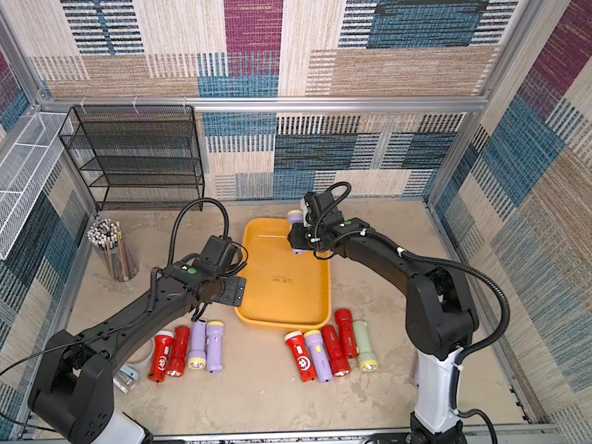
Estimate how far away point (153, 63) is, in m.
0.881
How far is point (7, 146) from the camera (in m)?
0.811
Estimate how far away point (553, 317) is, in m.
0.776
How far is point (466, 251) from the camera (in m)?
1.081
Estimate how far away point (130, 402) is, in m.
0.829
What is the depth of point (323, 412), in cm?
80.9
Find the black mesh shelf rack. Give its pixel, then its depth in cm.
(132, 158), 111.4 cm
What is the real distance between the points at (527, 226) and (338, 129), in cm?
54.0
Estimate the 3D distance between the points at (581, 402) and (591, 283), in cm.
24.9
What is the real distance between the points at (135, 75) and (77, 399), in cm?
77.9
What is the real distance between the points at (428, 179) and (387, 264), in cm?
73.9
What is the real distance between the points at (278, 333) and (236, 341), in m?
0.109
